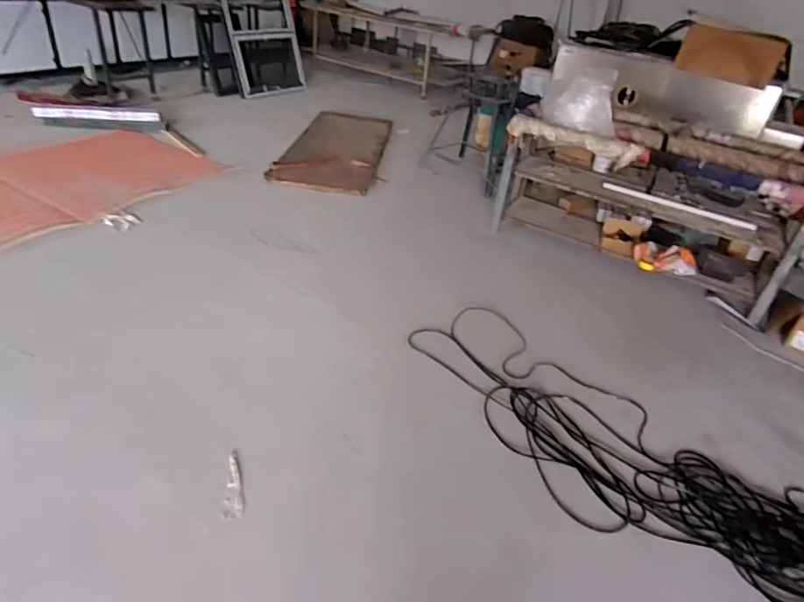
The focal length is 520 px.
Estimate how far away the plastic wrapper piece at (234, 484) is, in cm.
172.6
